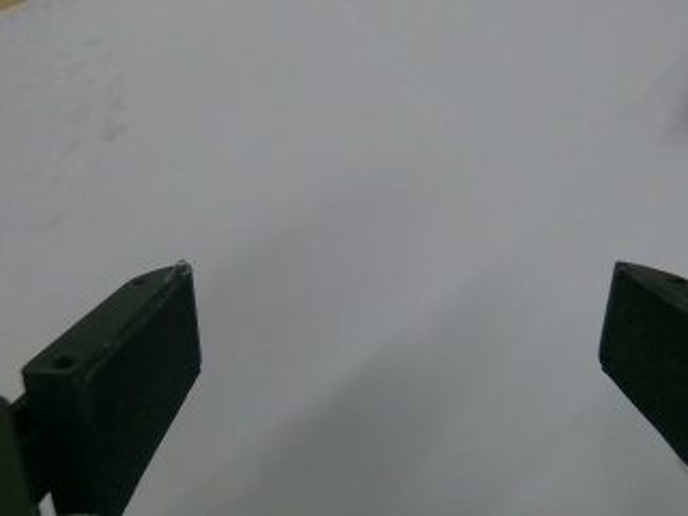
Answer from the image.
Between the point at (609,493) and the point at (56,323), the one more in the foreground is the point at (609,493).
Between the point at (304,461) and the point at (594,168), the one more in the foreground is the point at (304,461).
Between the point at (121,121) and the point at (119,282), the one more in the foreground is the point at (119,282).
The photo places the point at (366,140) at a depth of eight inches.
